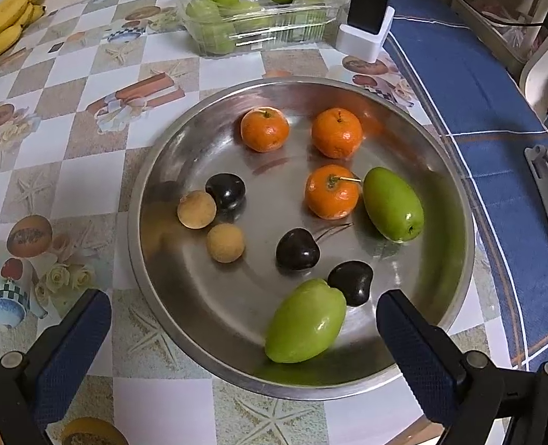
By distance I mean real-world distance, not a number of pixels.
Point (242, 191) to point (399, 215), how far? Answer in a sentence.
Point (399, 215) lies at a distance from point (242, 191) of about 10.8 cm.
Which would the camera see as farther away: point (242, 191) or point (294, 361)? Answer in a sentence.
Comparing point (242, 191) with point (294, 361), the object at greater depth is point (242, 191).
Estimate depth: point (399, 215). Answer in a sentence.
The distance from the camera to point (399, 215) is 19.6 cm.
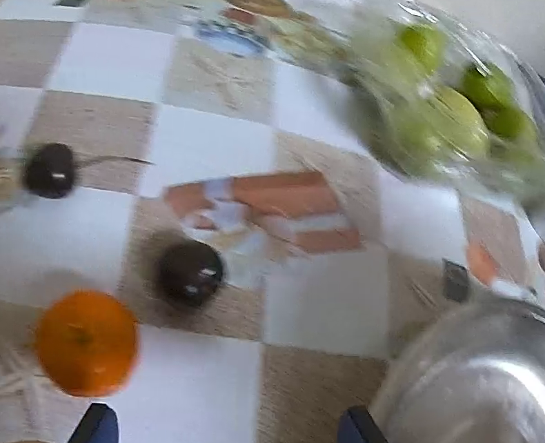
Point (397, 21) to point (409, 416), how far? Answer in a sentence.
Point (409, 416) lies at a distance from point (397, 21) of about 25.5 cm.
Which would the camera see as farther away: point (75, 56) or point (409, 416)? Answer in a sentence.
Comparing point (75, 56) with point (409, 416), the object at greater depth is point (75, 56).
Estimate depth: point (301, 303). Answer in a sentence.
The distance from the camera to point (301, 303) is 19.7 cm.
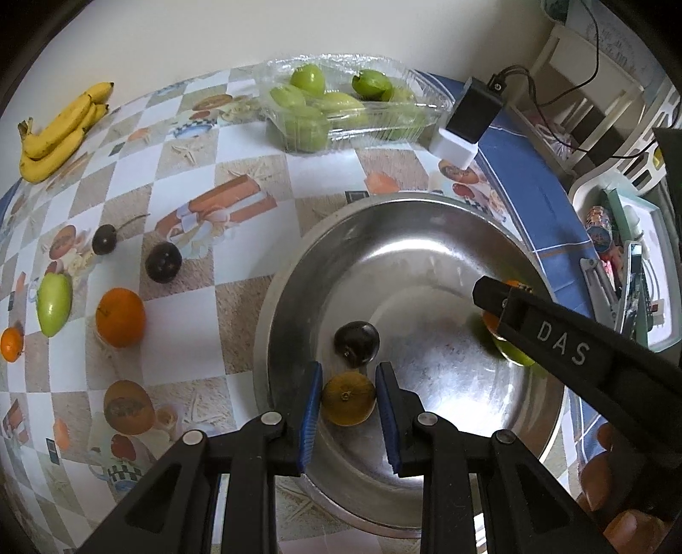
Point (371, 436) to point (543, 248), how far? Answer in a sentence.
Point (543, 248) lies at a distance from point (371, 436) of about 26.6 cm.
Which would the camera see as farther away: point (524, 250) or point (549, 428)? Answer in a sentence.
Comparing point (524, 250) with point (549, 428), the object at greater depth is point (524, 250).
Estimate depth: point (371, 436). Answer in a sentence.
The distance from the camera to point (371, 436) is 15.0 cm.
